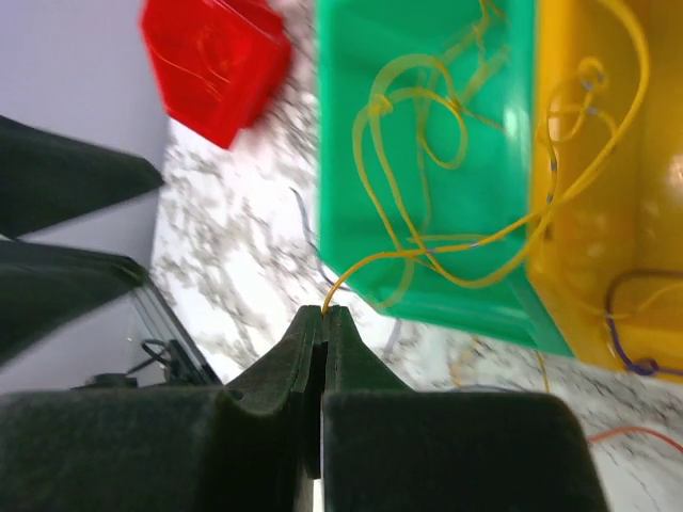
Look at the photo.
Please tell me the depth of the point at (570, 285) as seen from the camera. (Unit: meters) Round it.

0.14 m

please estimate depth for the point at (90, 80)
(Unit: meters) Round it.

0.57 m

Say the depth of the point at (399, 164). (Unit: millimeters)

253 mm

